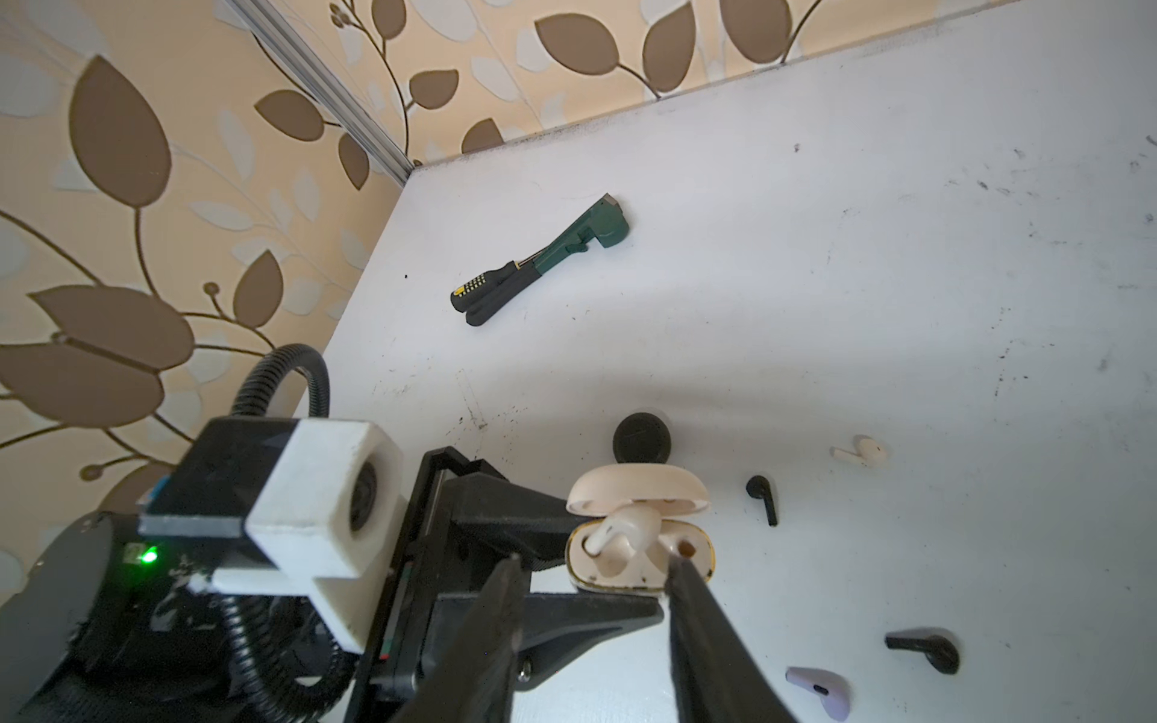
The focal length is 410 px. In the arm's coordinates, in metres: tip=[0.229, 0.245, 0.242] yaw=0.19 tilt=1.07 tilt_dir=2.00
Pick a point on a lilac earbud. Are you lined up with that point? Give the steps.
Lilac earbud: pixel (825, 684)
Going straight down, the gripper lands at: (653, 592)
Offset right in the image ≈ 0.050 m
Offset up in the image ≈ -0.040 m
Image right, in the arm's axes = (cos(yaw), sin(yaw)) = (cos(0.19), sin(0.19)) = (0.982, 0.189)
Image up, in the arm's axes = (-sin(yaw), cos(yaw)) = (-0.189, 0.982)
Move = offset right · image right + offset up · image up = 0.050 · (0.982, 0.189) + (-0.040) · (-0.189, 0.982) = (0.057, -0.030) m
Goal = tip + move = (0.229, 0.245) + (0.057, -0.030) = (0.286, 0.215) m
Distance to move = √(0.057² + (-0.030)²) = 0.064 m
Lined up (within 0.02 m)? 0.064 ≥ 0.02, so no
